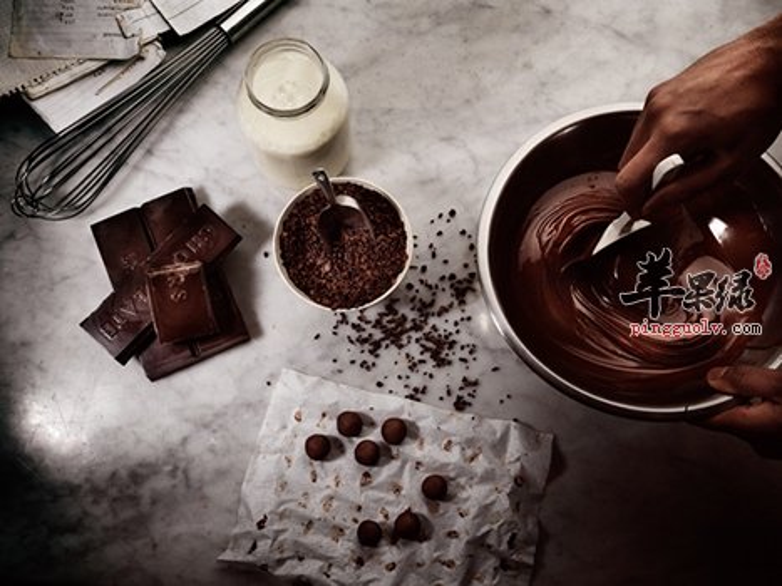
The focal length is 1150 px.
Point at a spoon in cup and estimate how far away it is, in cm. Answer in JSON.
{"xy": [339, 211], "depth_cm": 94.8}
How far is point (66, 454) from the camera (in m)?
0.971
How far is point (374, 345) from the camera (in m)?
0.960
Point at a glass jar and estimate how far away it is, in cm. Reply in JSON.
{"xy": [293, 113], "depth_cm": 87.7}
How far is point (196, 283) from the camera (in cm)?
92.9
